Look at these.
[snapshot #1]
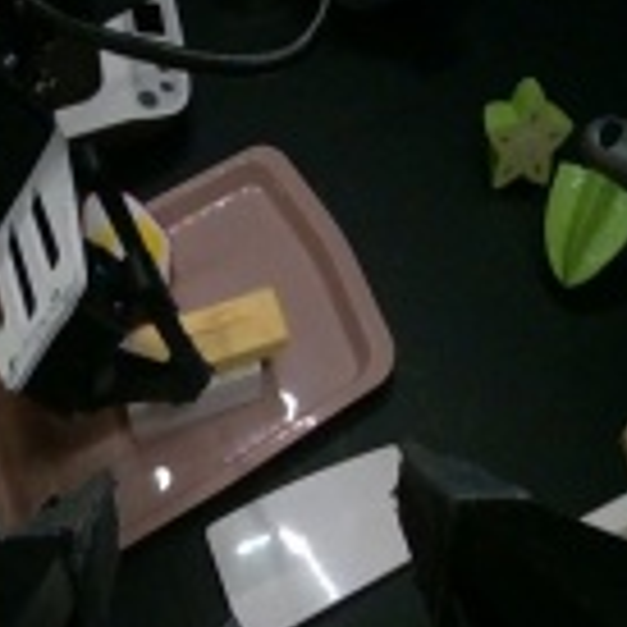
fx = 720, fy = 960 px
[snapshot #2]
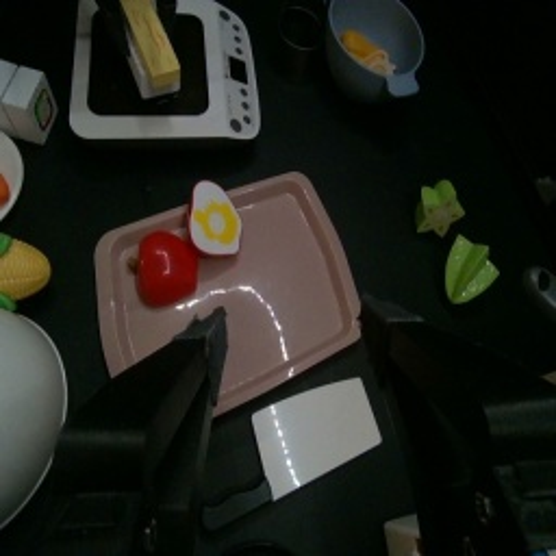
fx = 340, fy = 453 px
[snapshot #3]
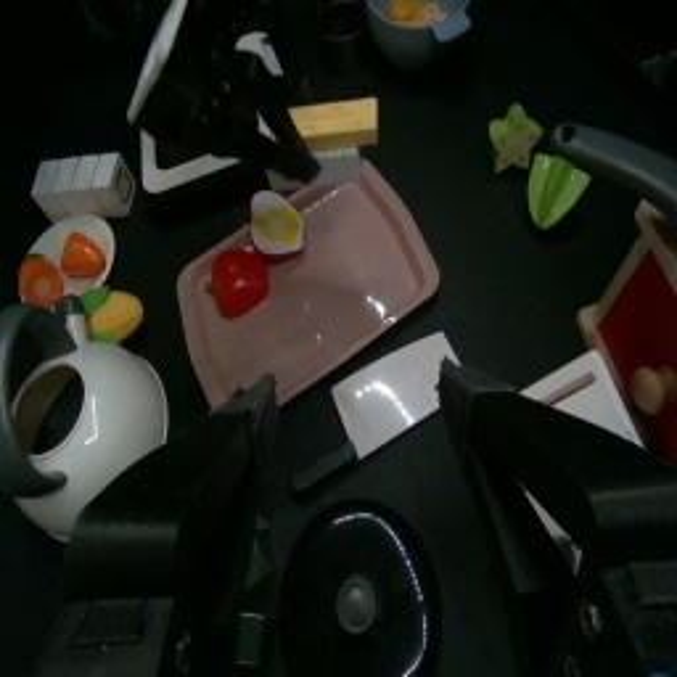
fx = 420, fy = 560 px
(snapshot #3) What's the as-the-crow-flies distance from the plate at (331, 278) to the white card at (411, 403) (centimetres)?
I'd say 11.7 centimetres.
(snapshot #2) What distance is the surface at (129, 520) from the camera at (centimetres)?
The depth is 6.6 centimetres.
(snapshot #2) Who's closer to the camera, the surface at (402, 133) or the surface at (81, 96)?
The surface at (81, 96), I think.
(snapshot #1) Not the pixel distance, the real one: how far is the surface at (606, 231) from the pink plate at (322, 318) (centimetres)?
About 15.6 centimetres apart.
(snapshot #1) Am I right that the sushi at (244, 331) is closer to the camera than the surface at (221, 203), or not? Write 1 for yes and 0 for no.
1
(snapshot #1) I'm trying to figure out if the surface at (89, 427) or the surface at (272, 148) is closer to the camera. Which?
The surface at (89, 427), by the look of it.
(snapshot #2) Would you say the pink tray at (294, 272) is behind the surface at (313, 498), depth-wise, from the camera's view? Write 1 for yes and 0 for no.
1
